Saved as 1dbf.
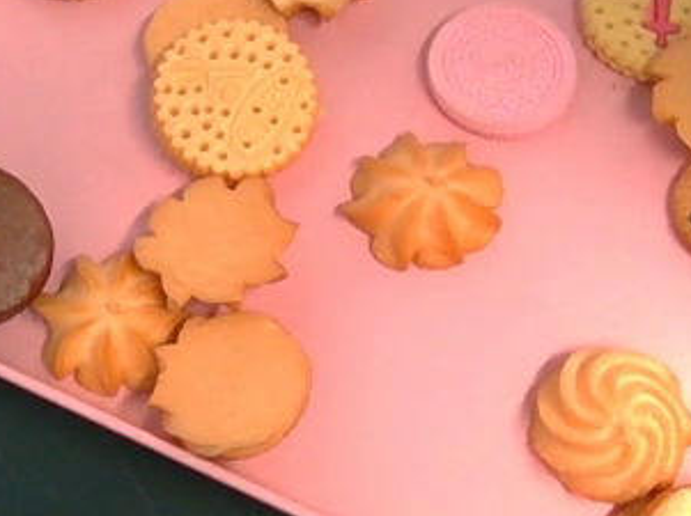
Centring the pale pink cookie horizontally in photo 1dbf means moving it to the left.
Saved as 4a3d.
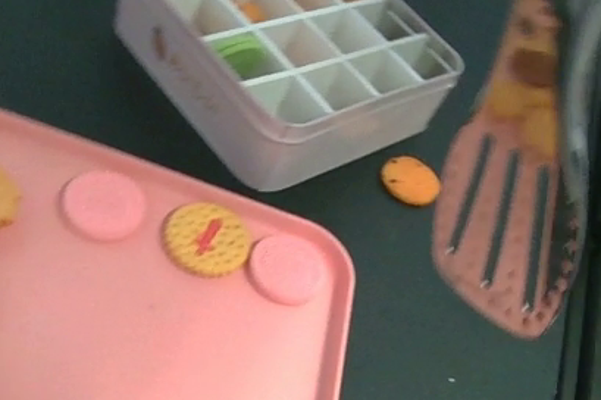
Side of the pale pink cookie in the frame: left.
